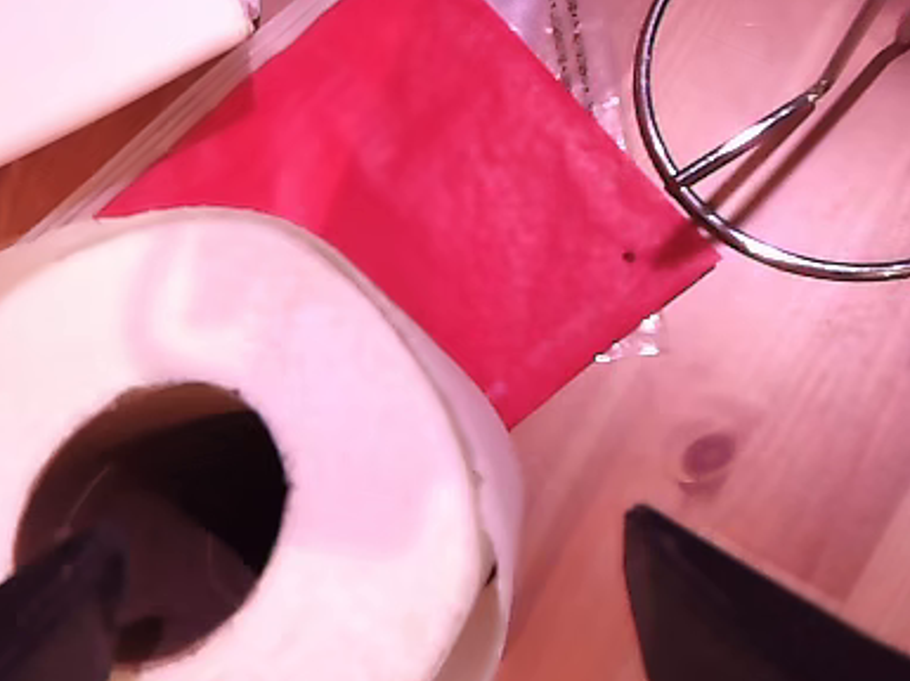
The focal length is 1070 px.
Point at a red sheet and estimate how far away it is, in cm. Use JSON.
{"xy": [405, 133], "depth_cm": 37.1}
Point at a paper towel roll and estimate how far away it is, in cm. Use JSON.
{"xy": [343, 679], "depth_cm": 14.7}
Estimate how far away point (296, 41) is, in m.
0.39
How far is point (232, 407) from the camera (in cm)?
17.2
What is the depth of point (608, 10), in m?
0.37
